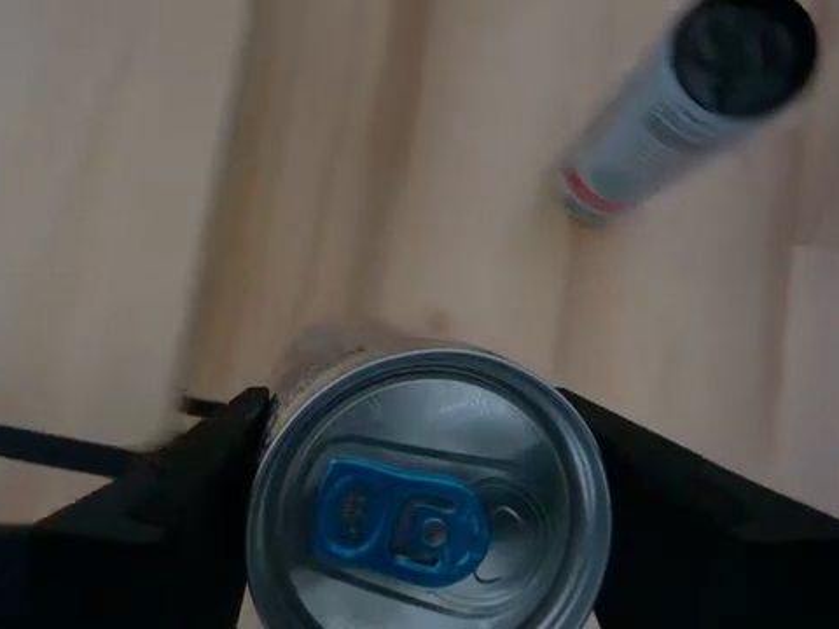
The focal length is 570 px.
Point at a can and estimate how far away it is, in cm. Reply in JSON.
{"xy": [726, 70], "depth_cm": 21.6}
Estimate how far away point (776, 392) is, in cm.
35.2
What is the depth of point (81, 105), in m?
0.237
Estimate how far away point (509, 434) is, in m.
0.081
